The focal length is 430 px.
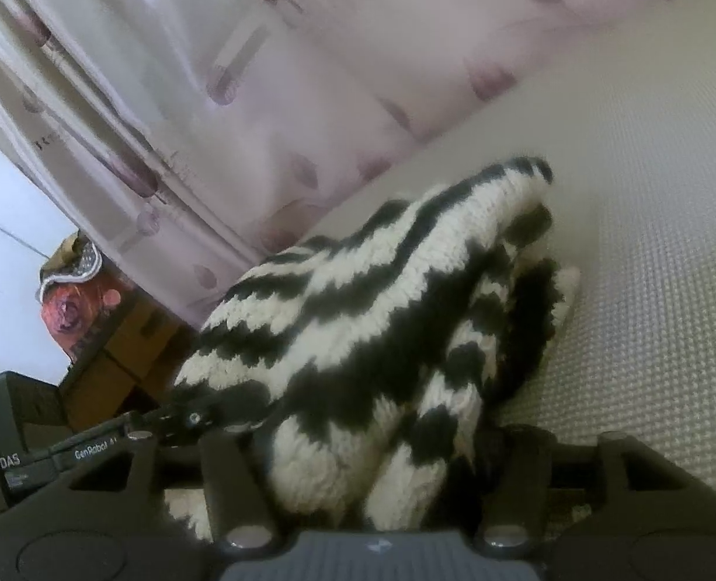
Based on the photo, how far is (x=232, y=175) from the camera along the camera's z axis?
0.759 metres

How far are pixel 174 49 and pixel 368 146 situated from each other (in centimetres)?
39.5

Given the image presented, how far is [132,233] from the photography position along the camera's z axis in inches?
42.20

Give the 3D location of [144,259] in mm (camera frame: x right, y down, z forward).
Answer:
(-581, -89, 1079)

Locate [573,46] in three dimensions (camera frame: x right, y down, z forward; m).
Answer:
(0.231, -0.274, 0.381)

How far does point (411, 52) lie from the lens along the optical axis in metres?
0.472

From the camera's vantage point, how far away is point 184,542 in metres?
0.052

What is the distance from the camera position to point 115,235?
105.4 centimetres

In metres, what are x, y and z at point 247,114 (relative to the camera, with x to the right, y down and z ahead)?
(-0.185, -0.293, 0.663)

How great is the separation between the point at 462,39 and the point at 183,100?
504mm

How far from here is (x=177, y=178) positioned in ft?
2.591

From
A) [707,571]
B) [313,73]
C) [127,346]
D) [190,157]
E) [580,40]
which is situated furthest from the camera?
[127,346]

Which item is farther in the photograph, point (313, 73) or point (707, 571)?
point (313, 73)

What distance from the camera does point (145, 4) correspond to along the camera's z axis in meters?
0.572

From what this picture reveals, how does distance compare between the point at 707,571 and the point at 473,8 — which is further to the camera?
the point at 473,8

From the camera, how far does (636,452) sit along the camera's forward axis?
6.8 cm

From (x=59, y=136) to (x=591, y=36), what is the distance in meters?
1.223

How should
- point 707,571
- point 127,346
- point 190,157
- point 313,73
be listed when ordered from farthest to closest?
point 127,346
point 190,157
point 313,73
point 707,571

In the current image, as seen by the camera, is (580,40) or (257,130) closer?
(580,40)

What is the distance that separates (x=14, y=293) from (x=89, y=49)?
3.745ft

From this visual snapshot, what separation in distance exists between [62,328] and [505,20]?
1.284 metres

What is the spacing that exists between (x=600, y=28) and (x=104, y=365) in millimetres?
1227

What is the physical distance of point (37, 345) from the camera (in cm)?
131.7
